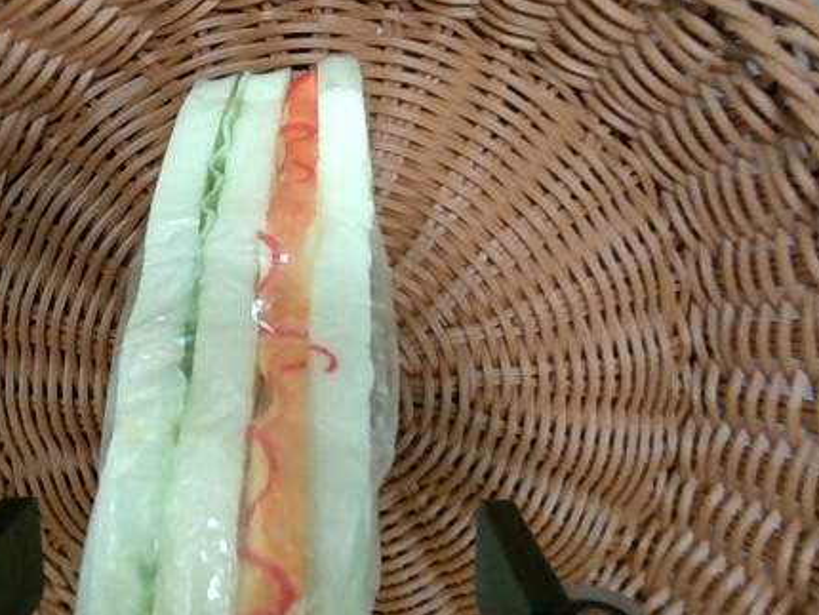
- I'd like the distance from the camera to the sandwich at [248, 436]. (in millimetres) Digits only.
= 129
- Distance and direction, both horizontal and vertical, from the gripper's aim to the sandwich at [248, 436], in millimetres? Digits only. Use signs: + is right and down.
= (0, -29)
